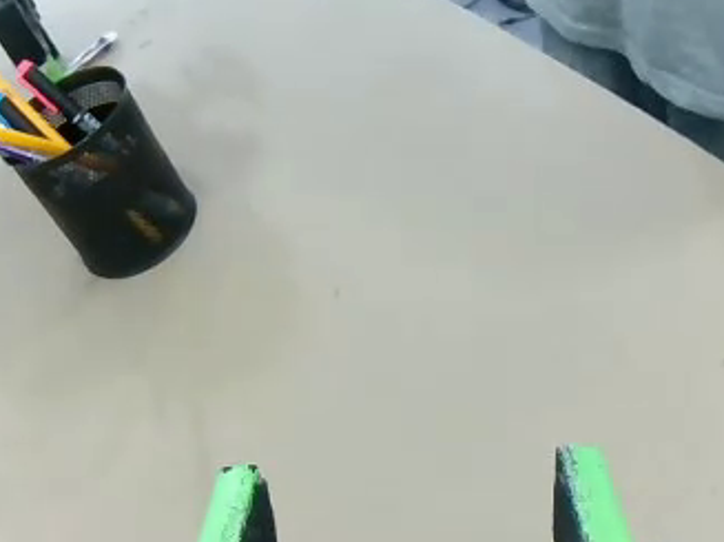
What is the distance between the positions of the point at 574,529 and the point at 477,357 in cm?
24.5

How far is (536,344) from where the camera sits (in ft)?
1.19

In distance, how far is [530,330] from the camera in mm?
367

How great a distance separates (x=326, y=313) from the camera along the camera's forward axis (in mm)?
407

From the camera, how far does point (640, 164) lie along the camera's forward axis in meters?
0.41

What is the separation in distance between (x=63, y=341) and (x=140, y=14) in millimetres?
357

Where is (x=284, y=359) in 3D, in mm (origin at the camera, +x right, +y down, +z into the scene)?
(-39, 44, 396)

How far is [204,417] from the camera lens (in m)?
0.39

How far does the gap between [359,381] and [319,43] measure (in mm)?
289

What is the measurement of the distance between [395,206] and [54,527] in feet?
0.81

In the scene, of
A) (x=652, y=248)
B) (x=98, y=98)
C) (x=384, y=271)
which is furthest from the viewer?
(x=98, y=98)

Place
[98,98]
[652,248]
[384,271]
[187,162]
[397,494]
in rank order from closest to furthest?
[397,494]
[652,248]
[384,271]
[98,98]
[187,162]

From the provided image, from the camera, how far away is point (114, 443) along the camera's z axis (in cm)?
39.1

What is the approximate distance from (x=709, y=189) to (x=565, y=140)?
8.7cm

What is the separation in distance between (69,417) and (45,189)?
0.12 meters

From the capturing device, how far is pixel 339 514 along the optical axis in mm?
334

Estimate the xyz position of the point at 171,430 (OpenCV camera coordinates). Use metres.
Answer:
(-0.095, 0.078, 0.387)

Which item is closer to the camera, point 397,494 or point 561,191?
point 397,494

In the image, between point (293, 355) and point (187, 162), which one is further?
point (187, 162)

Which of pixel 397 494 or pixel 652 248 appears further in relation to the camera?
pixel 652 248

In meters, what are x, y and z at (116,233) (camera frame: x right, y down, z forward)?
(-0.140, -0.022, 0.442)

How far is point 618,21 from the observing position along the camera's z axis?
606 millimetres

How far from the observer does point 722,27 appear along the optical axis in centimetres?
49.6
